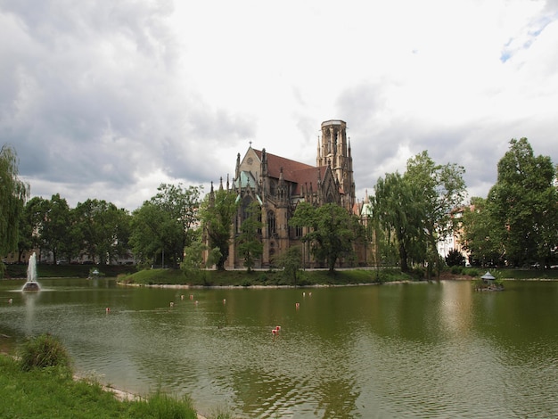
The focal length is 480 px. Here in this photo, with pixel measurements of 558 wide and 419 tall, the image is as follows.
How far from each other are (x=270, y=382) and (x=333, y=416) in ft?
11.4

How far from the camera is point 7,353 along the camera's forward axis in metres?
17.3

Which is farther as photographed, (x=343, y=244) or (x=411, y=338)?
(x=343, y=244)

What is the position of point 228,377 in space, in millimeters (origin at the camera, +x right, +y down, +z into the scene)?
(-1582, 5279, 15195)

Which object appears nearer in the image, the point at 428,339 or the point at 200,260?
the point at 428,339

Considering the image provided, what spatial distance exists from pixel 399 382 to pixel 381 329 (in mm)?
9477

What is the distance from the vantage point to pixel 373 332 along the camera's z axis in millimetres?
23094

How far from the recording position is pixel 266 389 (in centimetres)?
1396

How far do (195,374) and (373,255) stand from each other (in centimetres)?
5837

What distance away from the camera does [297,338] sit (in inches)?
854

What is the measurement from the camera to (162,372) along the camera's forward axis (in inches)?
623

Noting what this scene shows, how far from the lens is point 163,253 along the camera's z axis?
76.8m

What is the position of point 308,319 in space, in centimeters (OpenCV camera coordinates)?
(172, 633, 2780)

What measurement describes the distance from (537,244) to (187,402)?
65255 mm

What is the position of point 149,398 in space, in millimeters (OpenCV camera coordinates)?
(-2944, 4299, 10977)

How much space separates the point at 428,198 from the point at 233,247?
31.9 meters

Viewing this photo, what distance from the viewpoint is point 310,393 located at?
13.5 m

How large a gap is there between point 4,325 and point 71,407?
17906 mm

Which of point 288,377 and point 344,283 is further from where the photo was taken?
point 344,283

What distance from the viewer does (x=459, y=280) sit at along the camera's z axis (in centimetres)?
6844

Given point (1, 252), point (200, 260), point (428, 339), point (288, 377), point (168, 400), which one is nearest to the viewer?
point (168, 400)

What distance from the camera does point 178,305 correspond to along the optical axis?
3744cm

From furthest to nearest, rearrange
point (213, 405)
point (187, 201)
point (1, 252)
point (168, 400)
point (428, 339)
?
point (187, 201) → point (1, 252) → point (428, 339) → point (213, 405) → point (168, 400)
